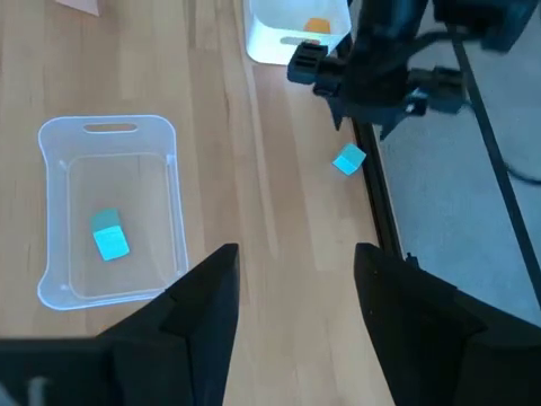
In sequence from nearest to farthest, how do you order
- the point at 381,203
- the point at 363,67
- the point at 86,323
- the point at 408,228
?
the point at 363,67, the point at 86,323, the point at 381,203, the point at 408,228

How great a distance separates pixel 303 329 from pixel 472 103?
1821mm

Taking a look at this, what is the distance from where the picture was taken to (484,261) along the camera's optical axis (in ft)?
5.175

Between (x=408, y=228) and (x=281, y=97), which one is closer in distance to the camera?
(x=281, y=97)

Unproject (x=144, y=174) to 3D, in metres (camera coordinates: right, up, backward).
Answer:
(-0.161, 0.037, -0.458)

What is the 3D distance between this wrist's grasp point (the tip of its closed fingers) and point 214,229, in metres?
0.363

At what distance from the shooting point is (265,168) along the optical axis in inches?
19.89

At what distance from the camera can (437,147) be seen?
65.95 inches

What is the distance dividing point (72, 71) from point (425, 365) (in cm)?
53.3

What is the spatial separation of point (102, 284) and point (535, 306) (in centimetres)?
181.5

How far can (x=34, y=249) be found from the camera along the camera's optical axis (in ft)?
1.314

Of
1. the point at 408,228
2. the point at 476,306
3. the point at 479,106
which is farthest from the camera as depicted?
the point at 479,106

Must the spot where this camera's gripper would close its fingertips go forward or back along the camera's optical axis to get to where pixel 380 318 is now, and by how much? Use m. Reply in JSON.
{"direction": "back", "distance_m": 0.022}

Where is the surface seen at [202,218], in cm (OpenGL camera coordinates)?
(-8.8, -1.9, -46.4)

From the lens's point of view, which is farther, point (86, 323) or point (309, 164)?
point (309, 164)

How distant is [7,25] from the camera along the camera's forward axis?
1.507 feet

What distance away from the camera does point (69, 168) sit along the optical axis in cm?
43.5

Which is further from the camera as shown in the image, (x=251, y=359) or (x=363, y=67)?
(x=251, y=359)

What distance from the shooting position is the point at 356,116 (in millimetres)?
355

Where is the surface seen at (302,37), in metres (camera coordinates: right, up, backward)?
(0.043, 0.225, -0.494)

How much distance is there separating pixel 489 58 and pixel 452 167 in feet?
2.585

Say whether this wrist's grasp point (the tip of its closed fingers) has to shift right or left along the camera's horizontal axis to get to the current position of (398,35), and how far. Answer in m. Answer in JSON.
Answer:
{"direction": "right", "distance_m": 0.109}

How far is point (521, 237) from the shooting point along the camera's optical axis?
1.689 meters

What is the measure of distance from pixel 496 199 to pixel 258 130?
1.582 metres

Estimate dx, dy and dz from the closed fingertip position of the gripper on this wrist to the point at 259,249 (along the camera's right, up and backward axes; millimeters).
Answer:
(-21, -43, -364)

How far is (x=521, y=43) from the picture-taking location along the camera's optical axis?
6.843 feet

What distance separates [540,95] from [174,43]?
87.50 inches
